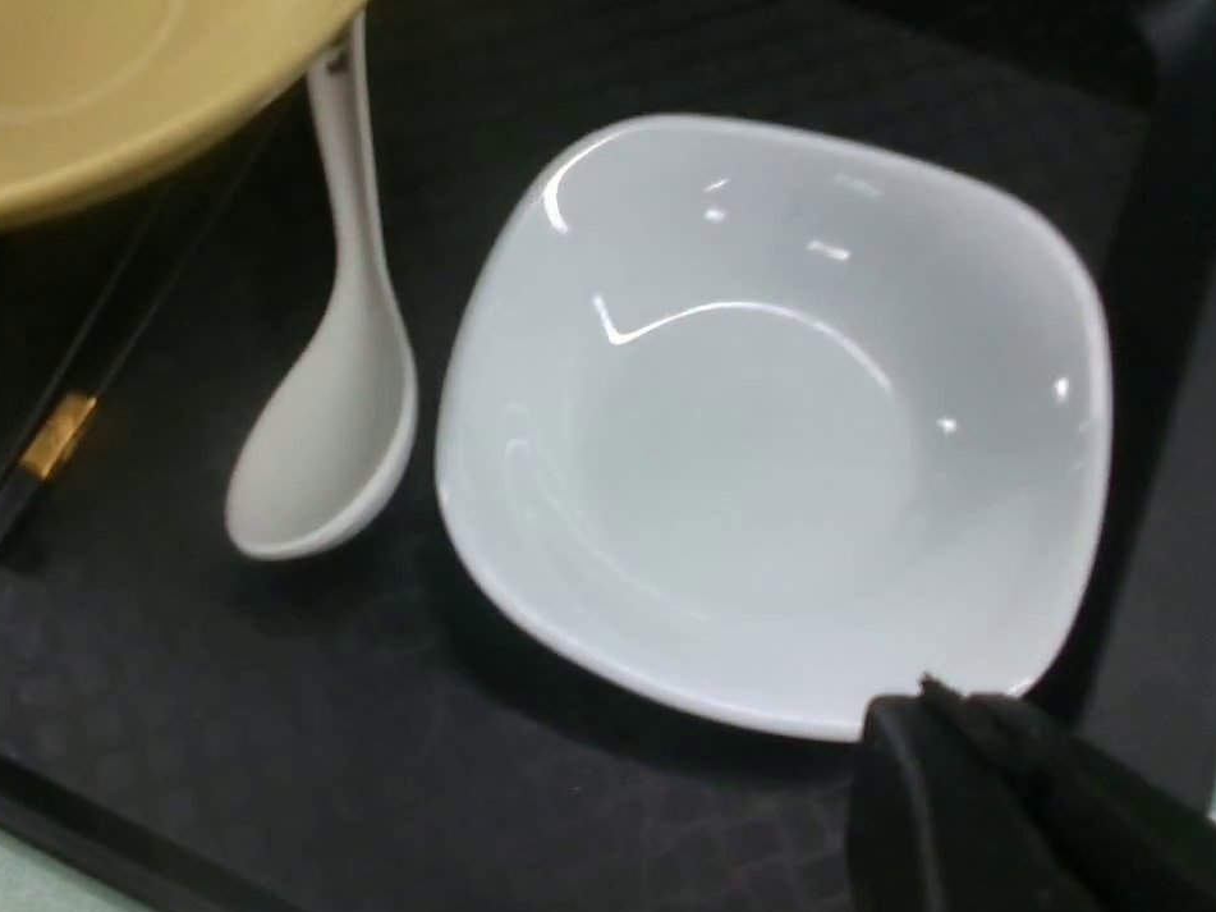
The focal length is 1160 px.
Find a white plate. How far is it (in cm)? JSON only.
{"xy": [765, 422], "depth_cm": 26.2}
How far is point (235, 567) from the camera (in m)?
0.252
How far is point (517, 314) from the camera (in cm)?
24.7
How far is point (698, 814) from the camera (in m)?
0.234
